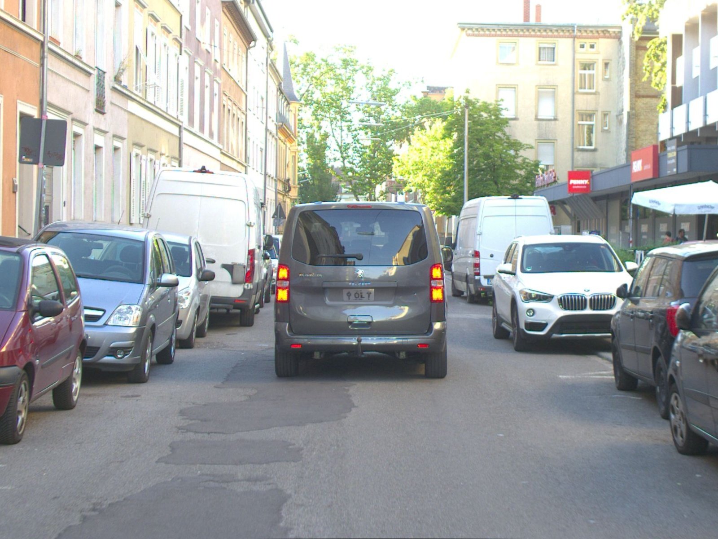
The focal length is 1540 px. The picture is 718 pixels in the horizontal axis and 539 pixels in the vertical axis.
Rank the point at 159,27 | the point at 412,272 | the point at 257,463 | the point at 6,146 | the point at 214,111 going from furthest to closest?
1. the point at 214,111
2. the point at 159,27
3. the point at 6,146
4. the point at 412,272
5. the point at 257,463

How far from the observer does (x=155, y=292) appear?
634 inches

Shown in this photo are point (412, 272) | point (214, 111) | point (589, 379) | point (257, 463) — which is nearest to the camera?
point (257, 463)

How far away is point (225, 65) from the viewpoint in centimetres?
5846

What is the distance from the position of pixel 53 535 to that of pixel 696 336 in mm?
4801

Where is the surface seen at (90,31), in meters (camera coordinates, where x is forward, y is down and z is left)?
(32.89, -5.04, 5.73)

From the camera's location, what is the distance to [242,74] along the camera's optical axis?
64716 millimetres

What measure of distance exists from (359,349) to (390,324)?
16.2 inches

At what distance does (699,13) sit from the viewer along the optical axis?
75974 mm

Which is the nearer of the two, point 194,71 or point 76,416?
point 76,416

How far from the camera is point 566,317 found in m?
20.7

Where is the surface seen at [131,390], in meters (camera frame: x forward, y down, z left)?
(15.71, 1.22, 2.32)

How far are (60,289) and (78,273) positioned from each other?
797 millimetres

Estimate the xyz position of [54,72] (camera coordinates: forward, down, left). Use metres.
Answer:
(28.67, -3.63, 5.68)

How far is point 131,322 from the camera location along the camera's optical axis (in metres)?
15.7

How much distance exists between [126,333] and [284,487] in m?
6.27

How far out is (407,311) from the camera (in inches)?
615

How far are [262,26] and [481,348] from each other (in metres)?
49.5

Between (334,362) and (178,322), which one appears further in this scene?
(178,322)

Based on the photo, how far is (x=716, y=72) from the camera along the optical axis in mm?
74684

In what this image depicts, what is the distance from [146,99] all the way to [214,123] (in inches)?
608

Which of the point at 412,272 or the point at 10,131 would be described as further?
the point at 10,131

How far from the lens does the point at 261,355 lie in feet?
67.7
